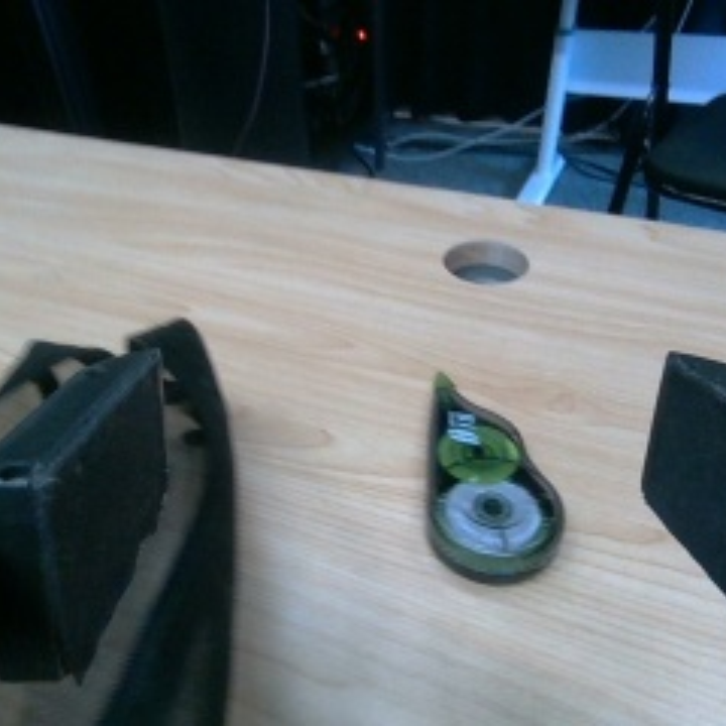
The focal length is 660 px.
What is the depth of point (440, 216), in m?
0.437
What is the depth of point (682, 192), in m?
0.904
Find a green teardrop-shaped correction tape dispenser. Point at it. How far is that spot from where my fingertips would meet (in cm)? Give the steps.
Where the fingertips would meet: pixel (392, 400), depth ≈ 11.2 cm
Green teardrop-shaped correction tape dispenser: pixel (494, 506), depth ≈ 23.5 cm
Forward = object depth - fingertip depth = 23.5 - 11.2 = 12.3 cm
Right of the fingertips ≈ 4.6 cm
Down from the fingertips ≈ 4.5 cm
Straight-line distance = √(forward² + right² + down²) = √(12.3² + 4.6² + 4.5²) = 13.9 cm
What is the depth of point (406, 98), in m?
2.241
